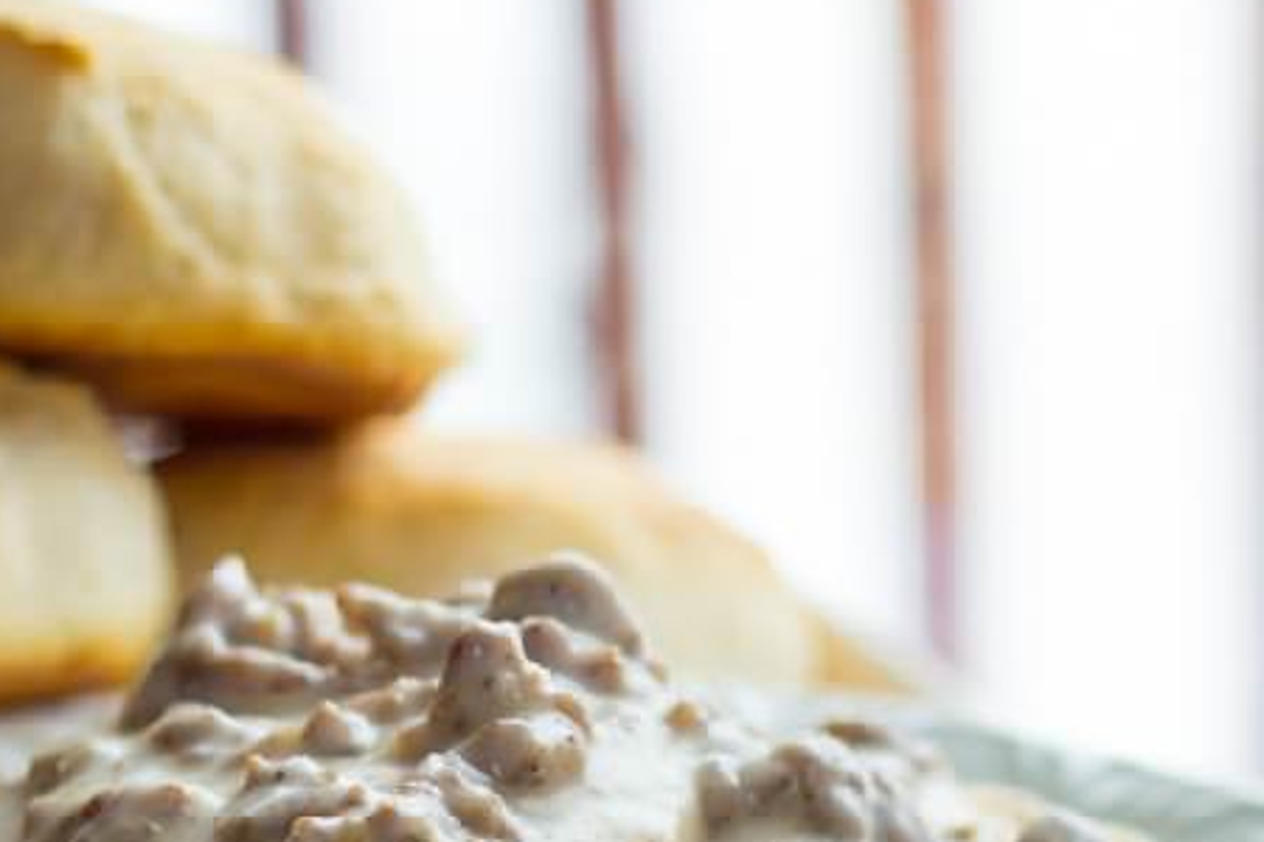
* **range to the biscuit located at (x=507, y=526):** 376 mm
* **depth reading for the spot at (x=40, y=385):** 350 mm
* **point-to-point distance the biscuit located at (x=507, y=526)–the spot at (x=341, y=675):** 125 mm
